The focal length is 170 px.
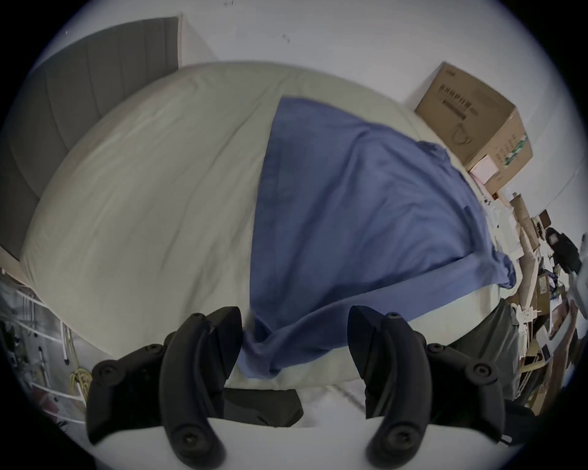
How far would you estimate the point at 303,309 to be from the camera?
0.432 feet

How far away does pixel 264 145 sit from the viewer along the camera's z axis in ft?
0.677

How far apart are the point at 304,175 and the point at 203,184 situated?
11.2 centimetres

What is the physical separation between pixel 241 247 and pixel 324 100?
0.426 meters

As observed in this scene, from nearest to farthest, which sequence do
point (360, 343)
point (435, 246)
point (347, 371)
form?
1. point (360, 343)
2. point (347, 371)
3. point (435, 246)

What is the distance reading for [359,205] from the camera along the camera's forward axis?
0.618ft

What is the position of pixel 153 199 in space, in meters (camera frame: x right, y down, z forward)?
(-0.147, -0.037, 0.141)

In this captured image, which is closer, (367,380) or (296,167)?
(367,380)

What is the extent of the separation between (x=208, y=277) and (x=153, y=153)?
19.2 centimetres

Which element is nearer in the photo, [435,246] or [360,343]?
[360,343]

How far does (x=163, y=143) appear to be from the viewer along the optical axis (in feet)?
0.584

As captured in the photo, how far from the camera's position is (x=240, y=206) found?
16.0cm

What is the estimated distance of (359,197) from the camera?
19.5 centimetres

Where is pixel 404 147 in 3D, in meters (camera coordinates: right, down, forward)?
(0.249, -0.202, 0.312)

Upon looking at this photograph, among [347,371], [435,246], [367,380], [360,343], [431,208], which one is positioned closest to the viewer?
[367,380]

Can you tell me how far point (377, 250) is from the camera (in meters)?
0.169

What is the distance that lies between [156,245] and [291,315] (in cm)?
13.5

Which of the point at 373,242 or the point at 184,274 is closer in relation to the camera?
the point at 184,274

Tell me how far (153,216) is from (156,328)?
0.105 meters

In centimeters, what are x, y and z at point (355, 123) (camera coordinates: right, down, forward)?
(12.6, -23.4, 30.0)

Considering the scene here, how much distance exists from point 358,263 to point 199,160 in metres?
0.209

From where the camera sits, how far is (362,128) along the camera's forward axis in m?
0.291

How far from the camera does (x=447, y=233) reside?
0.207 m
